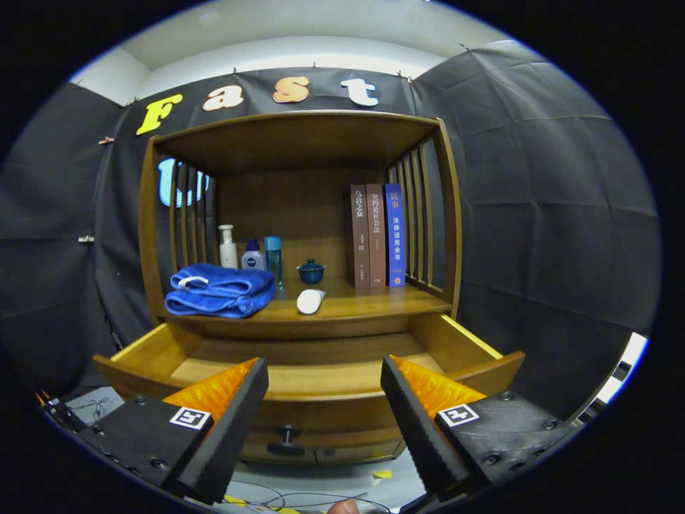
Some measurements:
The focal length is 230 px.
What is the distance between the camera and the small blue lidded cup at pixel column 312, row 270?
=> 22.5 in
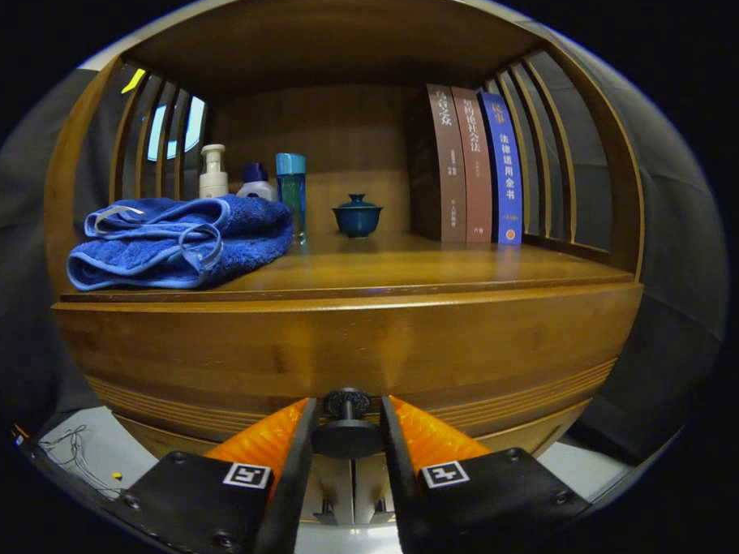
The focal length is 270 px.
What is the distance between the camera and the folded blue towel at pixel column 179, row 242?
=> 4.7 in
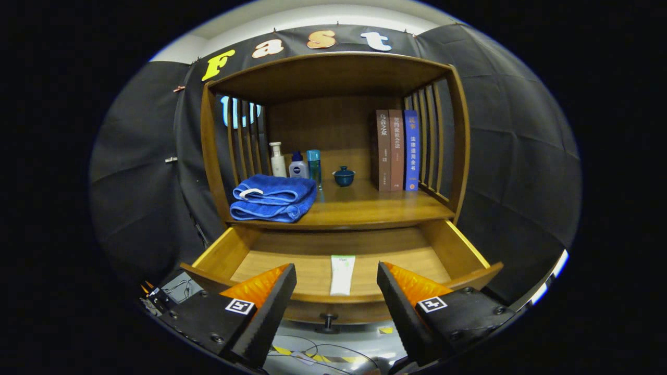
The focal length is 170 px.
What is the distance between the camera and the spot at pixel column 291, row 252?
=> 15.6 in
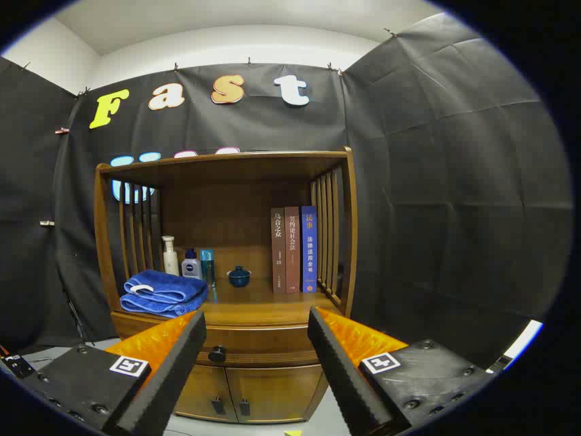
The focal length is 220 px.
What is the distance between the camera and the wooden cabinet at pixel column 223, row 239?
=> 28.8 in
